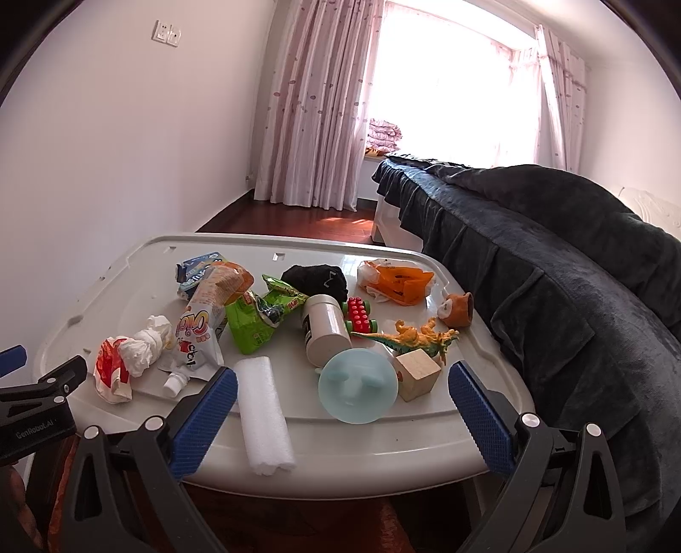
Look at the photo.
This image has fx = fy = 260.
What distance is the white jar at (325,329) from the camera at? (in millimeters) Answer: Maybe 255 mm.
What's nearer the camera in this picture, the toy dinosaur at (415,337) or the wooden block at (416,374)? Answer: I'd say the wooden block.
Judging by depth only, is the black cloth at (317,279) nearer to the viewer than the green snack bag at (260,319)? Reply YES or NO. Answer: NO.
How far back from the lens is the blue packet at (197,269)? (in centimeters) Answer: The depth is 31 cm.
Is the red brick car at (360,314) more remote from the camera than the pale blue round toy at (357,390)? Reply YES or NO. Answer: YES.
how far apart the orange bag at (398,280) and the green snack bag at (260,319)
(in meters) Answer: Around 0.22 m.
